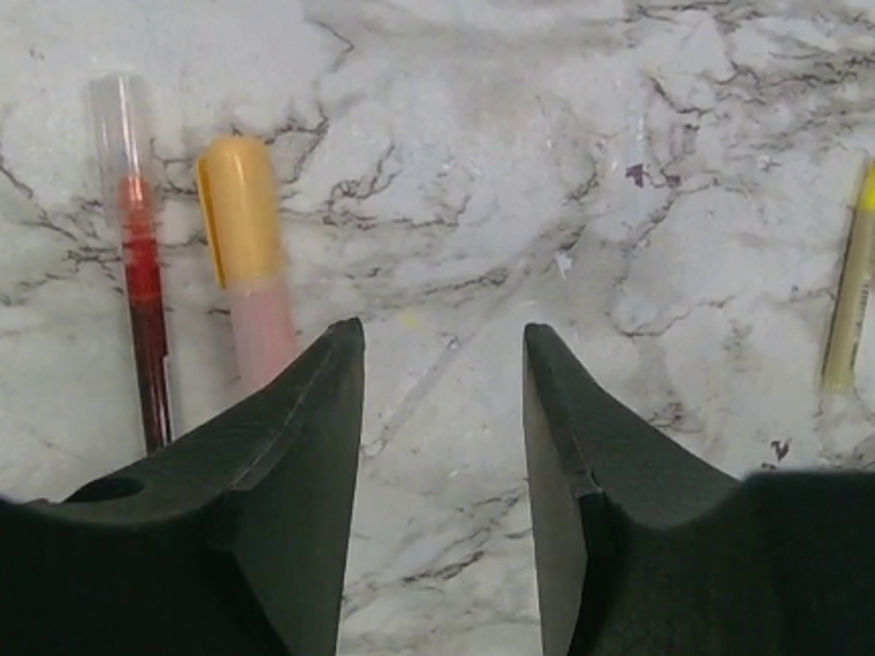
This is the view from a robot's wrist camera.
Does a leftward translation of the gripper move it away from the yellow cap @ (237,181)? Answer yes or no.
no
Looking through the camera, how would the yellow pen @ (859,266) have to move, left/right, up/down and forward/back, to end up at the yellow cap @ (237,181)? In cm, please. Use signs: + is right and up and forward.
(-23.5, 2.8, -11.1)
